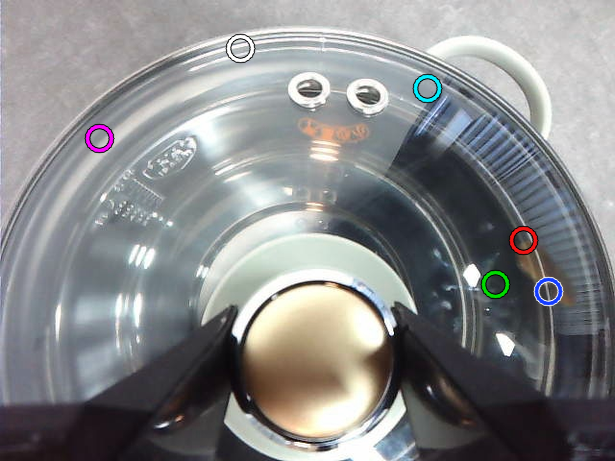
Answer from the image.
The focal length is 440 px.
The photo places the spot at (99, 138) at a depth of 15.8 centimetres.
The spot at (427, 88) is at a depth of 18.0 centimetres.
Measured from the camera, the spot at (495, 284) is 18.6 centimetres away.
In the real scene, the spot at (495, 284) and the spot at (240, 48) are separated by 14.2 centimetres, point to point.
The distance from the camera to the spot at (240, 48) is 17.0 centimetres.
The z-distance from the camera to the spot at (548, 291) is 17.5 centimetres.
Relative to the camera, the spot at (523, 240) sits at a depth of 18.1 centimetres.
